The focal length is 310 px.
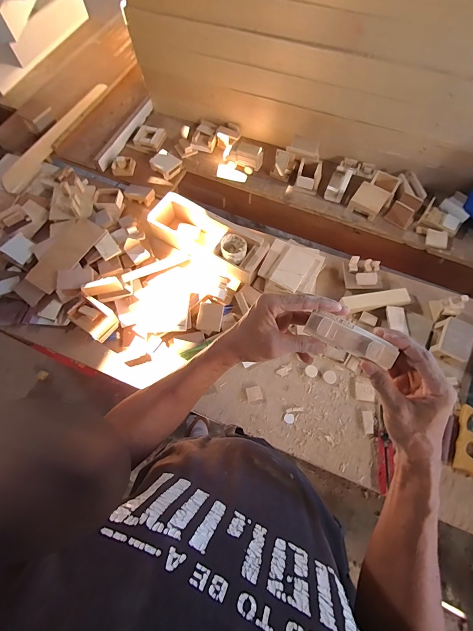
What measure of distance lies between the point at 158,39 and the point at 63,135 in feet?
1.321

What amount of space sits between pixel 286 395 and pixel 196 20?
0.946 meters

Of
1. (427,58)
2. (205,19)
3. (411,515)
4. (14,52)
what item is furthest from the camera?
(14,52)

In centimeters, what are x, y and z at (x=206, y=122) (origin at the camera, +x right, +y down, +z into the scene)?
(-9.9, -63.1, 99.6)

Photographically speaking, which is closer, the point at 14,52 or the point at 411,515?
the point at 411,515

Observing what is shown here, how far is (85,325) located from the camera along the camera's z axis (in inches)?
30.30

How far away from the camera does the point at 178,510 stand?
260 mm

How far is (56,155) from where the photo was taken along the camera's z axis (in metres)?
0.953

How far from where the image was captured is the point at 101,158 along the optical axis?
92.0 centimetres

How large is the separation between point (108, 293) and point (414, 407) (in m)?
0.701

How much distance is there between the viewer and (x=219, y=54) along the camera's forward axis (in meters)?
0.820

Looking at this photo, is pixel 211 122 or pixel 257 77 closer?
pixel 257 77

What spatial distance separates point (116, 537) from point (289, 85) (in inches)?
40.63

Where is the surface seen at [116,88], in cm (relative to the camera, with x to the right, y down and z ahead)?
(-40.4, -76.7, 103.2)

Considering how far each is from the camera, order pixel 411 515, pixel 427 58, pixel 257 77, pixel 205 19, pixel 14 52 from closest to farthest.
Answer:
pixel 411 515, pixel 427 58, pixel 205 19, pixel 257 77, pixel 14 52

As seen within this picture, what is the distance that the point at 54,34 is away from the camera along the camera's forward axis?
3.596ft

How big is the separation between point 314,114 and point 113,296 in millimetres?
741

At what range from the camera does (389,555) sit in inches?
13.50

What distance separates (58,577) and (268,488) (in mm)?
234

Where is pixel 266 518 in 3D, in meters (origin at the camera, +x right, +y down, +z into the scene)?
(0.030, 0.206, 0.310)

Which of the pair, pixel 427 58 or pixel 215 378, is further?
pixel 427 58

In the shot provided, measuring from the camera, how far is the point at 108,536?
0.728ft

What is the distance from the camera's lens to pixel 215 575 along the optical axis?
22.2 cm
